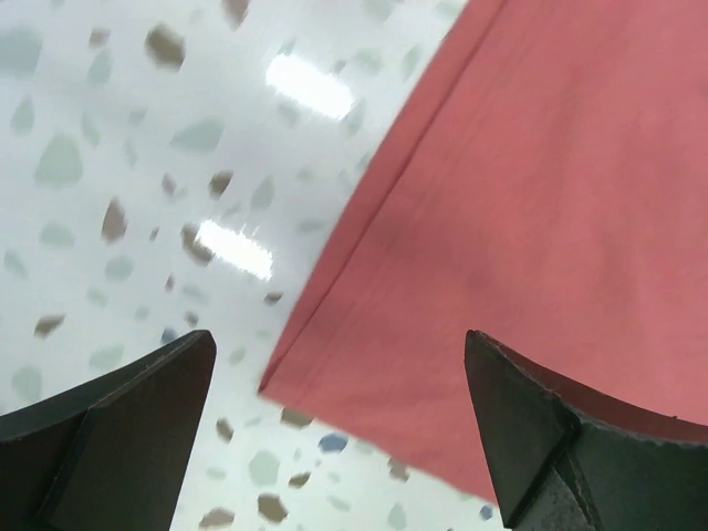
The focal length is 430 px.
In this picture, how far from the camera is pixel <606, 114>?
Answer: 0.204 m
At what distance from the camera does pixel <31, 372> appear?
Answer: 0.233 m
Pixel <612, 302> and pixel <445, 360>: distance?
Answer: 0.092 m
